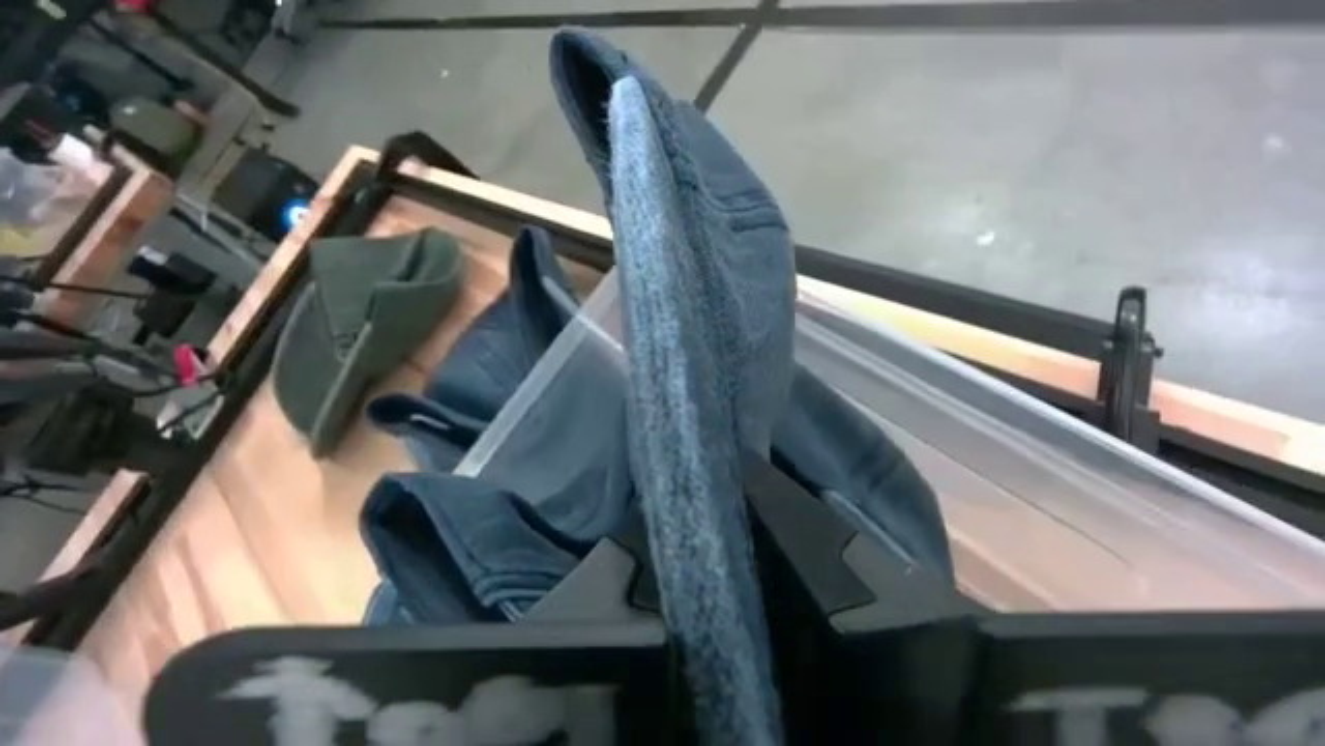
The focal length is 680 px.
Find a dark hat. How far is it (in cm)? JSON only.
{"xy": [375, 301], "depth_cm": 51.6}
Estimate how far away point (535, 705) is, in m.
0.034
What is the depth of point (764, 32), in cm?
186.9
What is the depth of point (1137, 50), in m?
1.253
